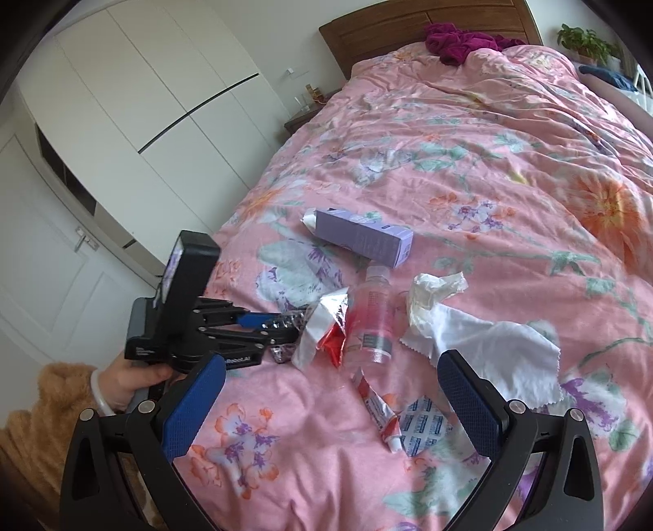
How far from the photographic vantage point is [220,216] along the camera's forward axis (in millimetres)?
1449

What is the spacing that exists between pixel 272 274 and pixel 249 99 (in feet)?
6.274

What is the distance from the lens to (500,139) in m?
0.344

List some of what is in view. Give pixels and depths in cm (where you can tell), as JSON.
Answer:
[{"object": "bed", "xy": [509, 135], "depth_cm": 34.0}, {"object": "white wardrobe", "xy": [135, 135]}, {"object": "wooden headboard", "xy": [424, 29]}]

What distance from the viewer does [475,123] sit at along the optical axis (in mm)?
415

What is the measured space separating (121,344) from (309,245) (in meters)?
1.861

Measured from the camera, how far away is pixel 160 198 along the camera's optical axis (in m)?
1.107

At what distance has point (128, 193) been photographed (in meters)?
0.942

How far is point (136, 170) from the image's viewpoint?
0.953m

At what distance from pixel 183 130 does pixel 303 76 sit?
3.488 ft

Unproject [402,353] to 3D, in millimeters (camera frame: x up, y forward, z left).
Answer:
(-72, 236, -72)

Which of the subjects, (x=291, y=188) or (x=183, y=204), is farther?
(x=183, y=204)

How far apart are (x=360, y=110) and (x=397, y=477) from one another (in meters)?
1.046

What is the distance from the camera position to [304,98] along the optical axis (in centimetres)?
170.0

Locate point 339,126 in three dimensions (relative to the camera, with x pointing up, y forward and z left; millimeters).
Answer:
(542, 766, -35)

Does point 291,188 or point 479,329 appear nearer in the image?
point 479,329

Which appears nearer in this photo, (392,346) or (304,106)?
(392,346)

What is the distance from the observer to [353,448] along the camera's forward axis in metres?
0.167
